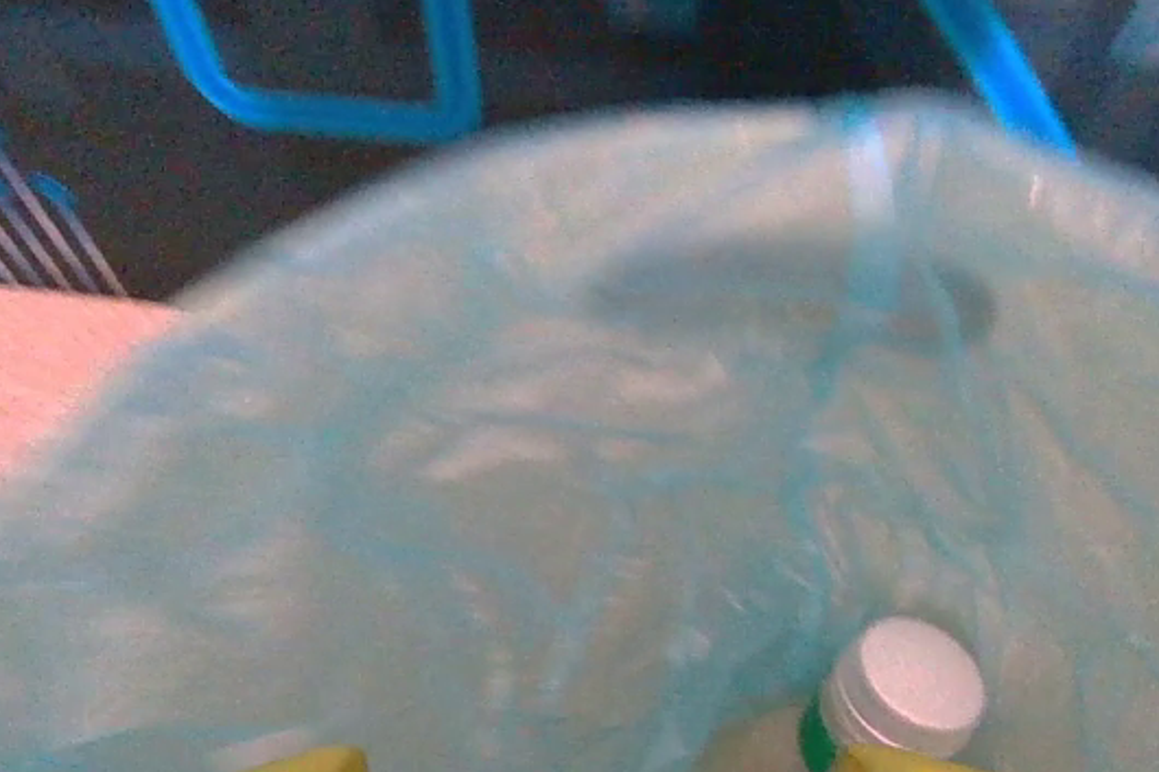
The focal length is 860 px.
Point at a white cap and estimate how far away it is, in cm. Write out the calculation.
Pixel: (904, 694)
Edges: (826, 683), (985, 690)
Size in the image = sqrt((985 - 826)^2 + (690 - 683)^2) = 159 px
Real size: about 4.1 cm
Distance = focal length * real size / size in the image = 860 * 4.1 / 159 = 22.2 cm
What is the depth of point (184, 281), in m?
0.501
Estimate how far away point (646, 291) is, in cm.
17.5
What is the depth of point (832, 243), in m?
0.163
